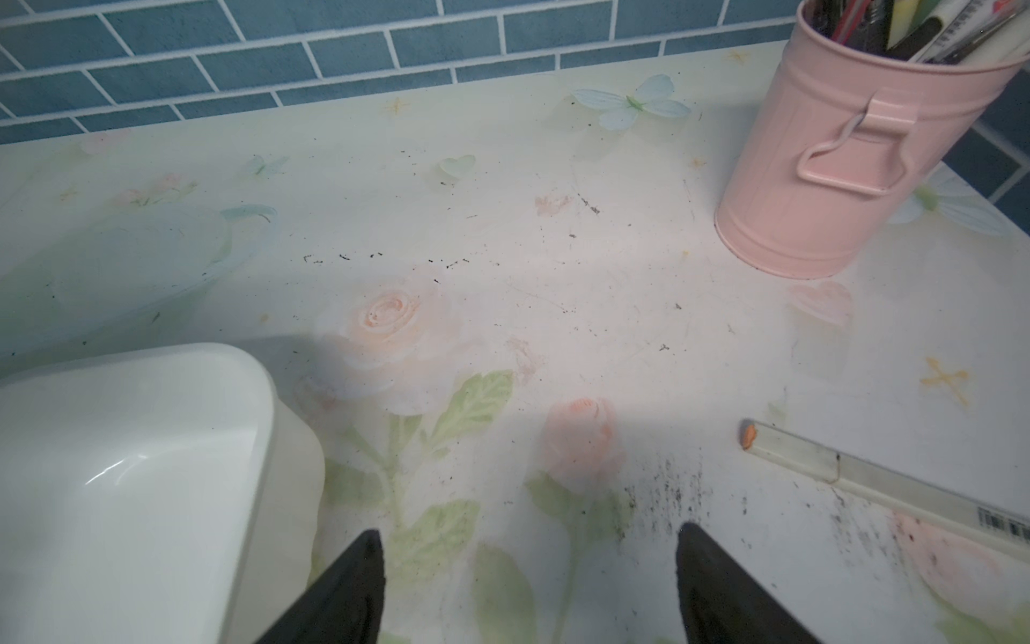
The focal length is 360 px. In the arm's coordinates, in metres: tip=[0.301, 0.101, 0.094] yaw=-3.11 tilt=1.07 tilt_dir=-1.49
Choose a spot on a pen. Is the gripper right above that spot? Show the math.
Pen: pixel (869, 482)
Where the gripper would land: (539, 568)
Gap right in the picture ≈ 0.154 m
Gap up in the picture ≈ 0.031 m
Picture right, in the arm's axes = (cos(yaw), sin(yaw)) = (cos(-3.11), sin(-3.11)) = (-1.000, -0.032)
Picture up, in the arm's axes = (-sin(yaw), cos(yaw)) = (0.032, -1.000)
Move = gap right × picture right + gap up × picture up = 0.154 × (-1.000, -0.032) + 0.031 × (0.032, -1.000) = (-0.153, -0.036) m
New position = tip + move = (0.301, 0.101) + (-0.153, -0.036) = (0.148, 0.065) m
Length of the move = √((-0.153)² + (-0.036)²) = 0.157 m
Lined up (within 0.02 m)? 0.157 ≥ 0.02, so no
